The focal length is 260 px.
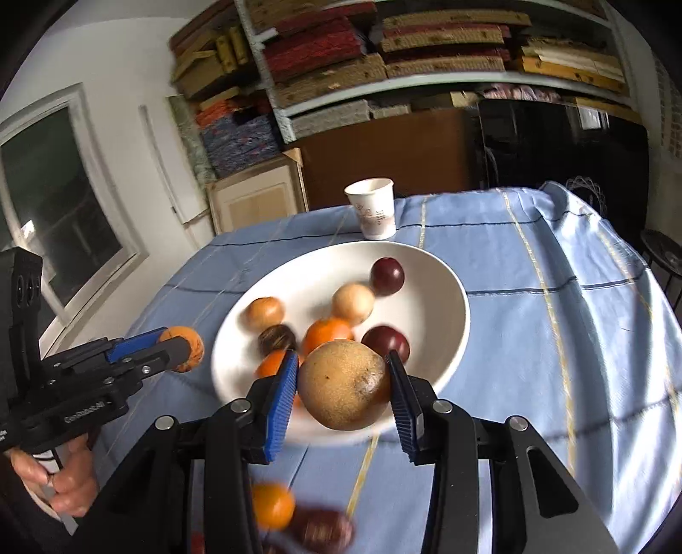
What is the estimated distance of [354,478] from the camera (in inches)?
6.12

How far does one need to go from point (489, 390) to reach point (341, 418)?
0.482 ft

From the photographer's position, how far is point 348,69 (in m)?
0.854

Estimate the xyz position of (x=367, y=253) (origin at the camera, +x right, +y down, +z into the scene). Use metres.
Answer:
(0.031, -0.048, 0.336)

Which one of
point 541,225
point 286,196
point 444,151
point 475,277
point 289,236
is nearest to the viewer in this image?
point 475,277

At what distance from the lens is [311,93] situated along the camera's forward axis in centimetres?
96.8

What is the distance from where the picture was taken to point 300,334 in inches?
11.08

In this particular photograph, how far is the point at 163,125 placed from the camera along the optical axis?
1.034 metres

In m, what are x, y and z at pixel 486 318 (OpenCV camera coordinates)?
(0.143, 0.027, 0.234)

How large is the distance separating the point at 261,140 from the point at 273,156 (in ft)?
0.548

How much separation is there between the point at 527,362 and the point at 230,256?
0.550m

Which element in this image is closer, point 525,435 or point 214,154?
point 525,435

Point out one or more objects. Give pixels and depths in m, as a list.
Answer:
- blue cloth (554, 341): 0.183 m
- tan round fruit (345, 386): 0.097 m

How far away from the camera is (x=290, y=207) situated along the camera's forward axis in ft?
4.215

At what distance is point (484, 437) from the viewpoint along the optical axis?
0.061 meters

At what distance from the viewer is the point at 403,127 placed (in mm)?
974

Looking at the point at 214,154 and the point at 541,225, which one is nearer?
the point at 541,225

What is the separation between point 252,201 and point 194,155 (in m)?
0.564
